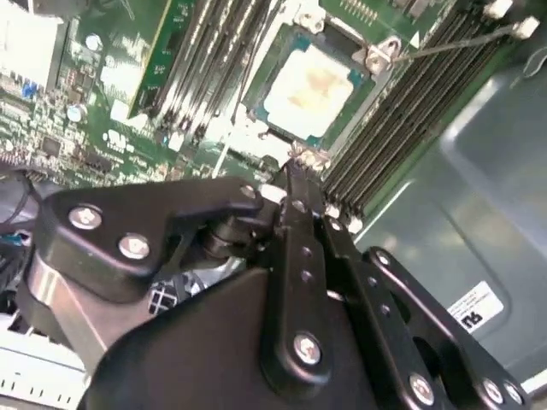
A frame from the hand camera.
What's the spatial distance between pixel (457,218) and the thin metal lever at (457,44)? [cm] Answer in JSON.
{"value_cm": 9.7}

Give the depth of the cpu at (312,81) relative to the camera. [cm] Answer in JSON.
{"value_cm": 19.6}

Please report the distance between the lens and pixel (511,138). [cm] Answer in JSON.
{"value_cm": 17.6}

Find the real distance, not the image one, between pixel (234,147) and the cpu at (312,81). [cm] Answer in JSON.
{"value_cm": 6.6}

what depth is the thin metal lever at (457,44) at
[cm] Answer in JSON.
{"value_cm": 18.8}

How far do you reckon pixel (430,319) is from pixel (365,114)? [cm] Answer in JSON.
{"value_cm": 14.7}

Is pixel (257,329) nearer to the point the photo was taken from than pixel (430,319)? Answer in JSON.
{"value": true}

